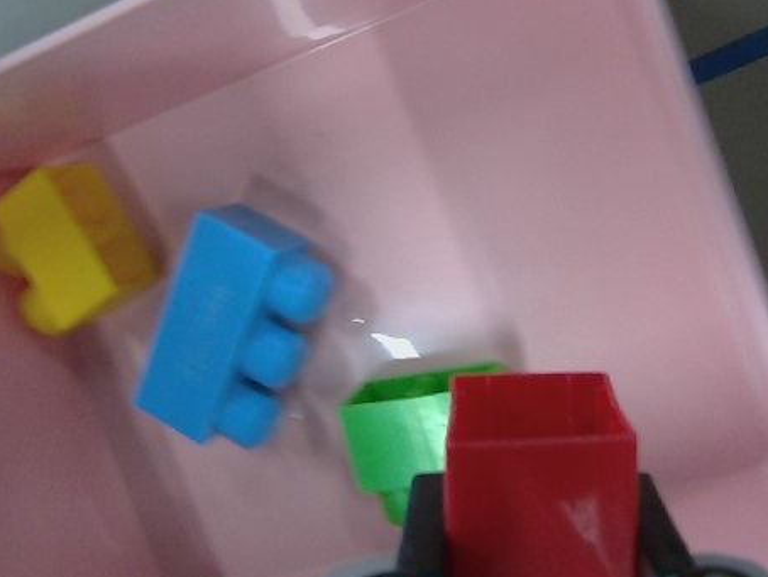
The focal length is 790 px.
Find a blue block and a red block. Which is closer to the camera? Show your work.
Blue block: pixel (227, 346), depth ≈ 32.4 cm
Red block: pixel (540, 481), depth ≈ 12.6 cm
Comparison: 12.6 < 32.4
Closer: red block
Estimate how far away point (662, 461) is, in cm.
32.6
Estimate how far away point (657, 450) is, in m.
0.326
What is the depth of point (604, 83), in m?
0.309
